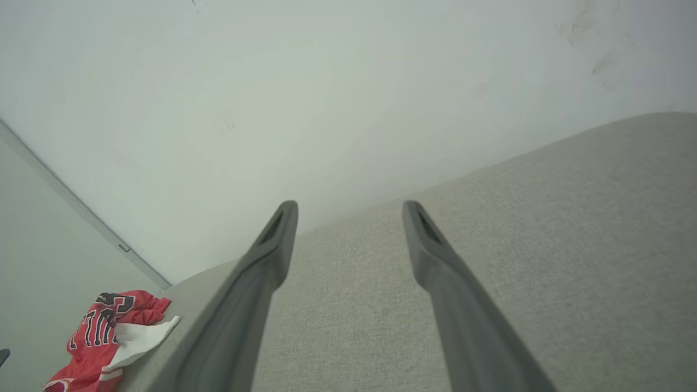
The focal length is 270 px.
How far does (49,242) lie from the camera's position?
730mm

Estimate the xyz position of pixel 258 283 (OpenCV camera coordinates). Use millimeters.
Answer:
(-25, 26, 75)

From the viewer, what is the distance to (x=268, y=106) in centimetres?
60.9

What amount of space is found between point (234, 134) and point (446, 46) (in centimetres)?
51.1

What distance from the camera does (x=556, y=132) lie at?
1.793ft

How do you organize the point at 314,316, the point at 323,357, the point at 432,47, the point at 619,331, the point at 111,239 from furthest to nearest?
the point at 111,239
the point at 432,47
the point at 314,316
the point at 323,357
the point at 619,331

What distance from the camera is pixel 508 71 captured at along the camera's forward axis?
510 millimetres

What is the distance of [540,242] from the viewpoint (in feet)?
0.83

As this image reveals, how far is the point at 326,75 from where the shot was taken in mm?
561

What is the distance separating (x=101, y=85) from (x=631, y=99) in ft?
3.93

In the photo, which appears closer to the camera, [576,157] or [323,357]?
[323,357]

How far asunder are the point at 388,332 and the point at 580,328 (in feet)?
0.49

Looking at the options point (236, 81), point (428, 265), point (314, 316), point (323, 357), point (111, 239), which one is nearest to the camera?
point (428, 265)

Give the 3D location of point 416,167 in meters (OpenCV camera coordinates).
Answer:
(0.163, -0.060, 0.626)

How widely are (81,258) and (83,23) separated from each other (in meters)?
0.67

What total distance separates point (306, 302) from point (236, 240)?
1.861ft

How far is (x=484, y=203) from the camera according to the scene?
0.34m

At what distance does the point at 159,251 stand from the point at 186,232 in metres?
0.17

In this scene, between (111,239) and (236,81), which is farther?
(111,239)

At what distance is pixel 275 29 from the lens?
0.54 metres

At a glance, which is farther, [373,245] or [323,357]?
[373,245]

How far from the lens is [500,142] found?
0.57m

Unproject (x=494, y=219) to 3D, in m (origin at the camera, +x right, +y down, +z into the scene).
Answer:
(0.171, 0.031, 0.309)
